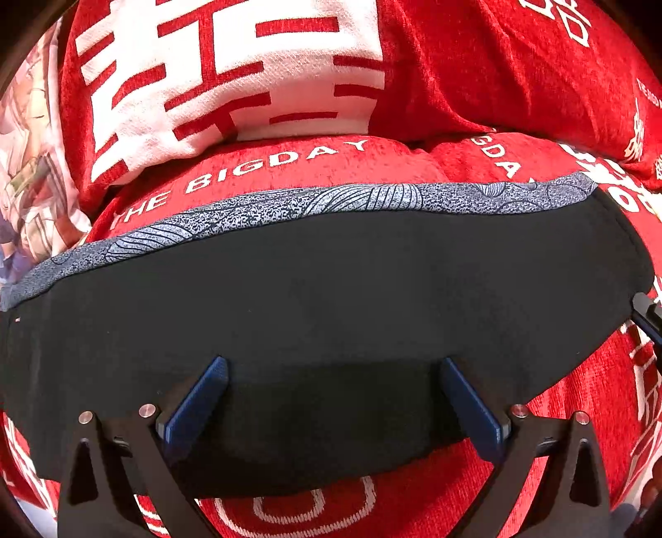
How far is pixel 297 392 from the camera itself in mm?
103

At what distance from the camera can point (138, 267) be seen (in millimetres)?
135

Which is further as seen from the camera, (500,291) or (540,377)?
(500,291)

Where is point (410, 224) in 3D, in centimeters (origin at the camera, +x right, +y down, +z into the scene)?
(4.7, -3.5, 14.7)

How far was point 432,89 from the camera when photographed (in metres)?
0.21

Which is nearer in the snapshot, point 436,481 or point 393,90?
point 436,481

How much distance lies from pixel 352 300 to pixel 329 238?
0.04 meters

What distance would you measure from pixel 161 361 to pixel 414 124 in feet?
1.12

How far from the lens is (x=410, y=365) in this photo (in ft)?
0.35

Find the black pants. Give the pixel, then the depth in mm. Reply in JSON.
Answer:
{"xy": [315, 315], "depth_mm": 119}

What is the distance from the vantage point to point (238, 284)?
12.7cm

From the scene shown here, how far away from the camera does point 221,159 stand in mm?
246

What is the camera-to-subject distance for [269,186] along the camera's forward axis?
21.0cm

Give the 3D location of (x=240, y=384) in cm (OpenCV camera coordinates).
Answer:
(-4.2, 4.6, 10.5)

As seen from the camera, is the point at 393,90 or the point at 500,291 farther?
the point at 393,90

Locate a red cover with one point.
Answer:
[476, 83]

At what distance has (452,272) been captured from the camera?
13.1 centimetres

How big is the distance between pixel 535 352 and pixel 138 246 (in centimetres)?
25.7

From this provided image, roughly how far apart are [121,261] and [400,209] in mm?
199
